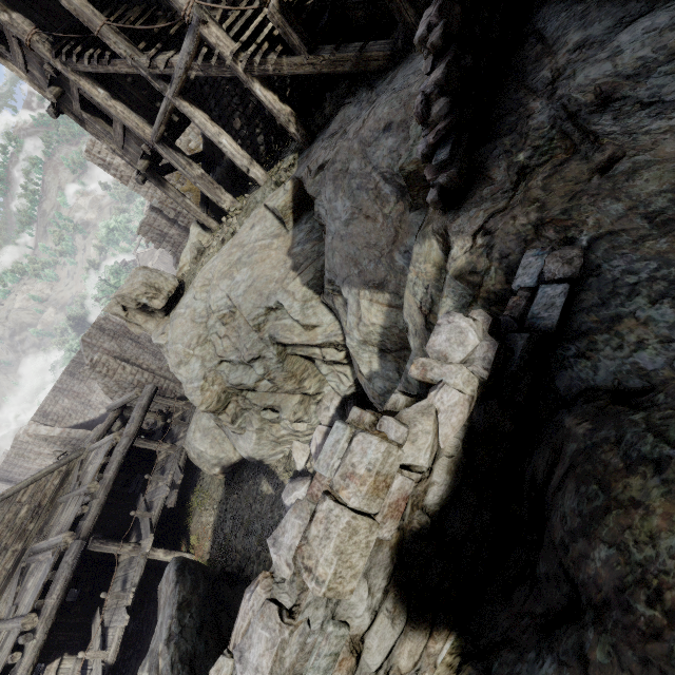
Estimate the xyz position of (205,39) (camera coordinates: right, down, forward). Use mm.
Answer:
(-2738, -6162, 6980)

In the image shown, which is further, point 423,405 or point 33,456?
point 33,456

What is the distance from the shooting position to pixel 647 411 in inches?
44.9

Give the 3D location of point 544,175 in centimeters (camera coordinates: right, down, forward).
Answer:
(122, -95, 199)

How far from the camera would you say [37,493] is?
13883mm

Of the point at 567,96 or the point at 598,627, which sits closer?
the point at 598,627

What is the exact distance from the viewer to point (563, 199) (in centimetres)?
180

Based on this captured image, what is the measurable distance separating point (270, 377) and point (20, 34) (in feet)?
35.7

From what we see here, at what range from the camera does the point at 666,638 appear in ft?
2.77

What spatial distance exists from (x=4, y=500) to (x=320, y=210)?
16.7 metres

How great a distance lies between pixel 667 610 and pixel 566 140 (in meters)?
2.26

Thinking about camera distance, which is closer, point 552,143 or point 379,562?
point 379,562

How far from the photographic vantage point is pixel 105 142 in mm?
11477

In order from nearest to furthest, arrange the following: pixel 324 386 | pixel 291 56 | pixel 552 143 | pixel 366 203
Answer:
pixel 552 143
pixel 366 203
pixel 291 56
pixel 324 386

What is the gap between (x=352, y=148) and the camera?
5566 mm

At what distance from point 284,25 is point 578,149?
6.79m

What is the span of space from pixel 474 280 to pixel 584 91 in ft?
4.44

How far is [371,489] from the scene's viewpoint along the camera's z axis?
0.97 metres

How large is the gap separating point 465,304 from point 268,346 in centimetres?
712

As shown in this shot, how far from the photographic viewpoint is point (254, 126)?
11164mm

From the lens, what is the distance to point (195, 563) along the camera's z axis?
10094 millimetres

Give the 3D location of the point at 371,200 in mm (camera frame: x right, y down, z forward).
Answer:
(510, -2033, 5023)

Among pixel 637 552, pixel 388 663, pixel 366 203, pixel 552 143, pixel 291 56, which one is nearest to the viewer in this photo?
pixel 637 552
